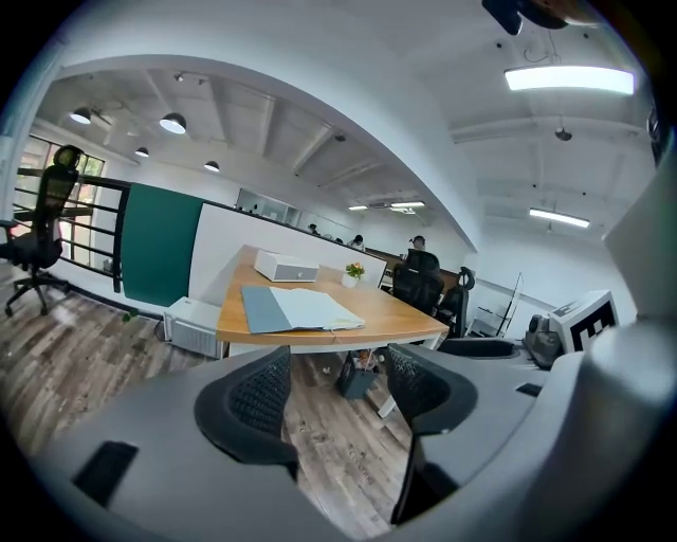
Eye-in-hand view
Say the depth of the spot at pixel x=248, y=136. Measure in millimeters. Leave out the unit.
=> 3541
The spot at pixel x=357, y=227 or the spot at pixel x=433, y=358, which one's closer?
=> spot at pixel x=433, y=358
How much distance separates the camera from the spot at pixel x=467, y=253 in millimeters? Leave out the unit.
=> 3787
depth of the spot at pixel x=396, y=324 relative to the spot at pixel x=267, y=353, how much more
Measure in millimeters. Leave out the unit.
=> 490
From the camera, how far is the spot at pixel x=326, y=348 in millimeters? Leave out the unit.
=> 361
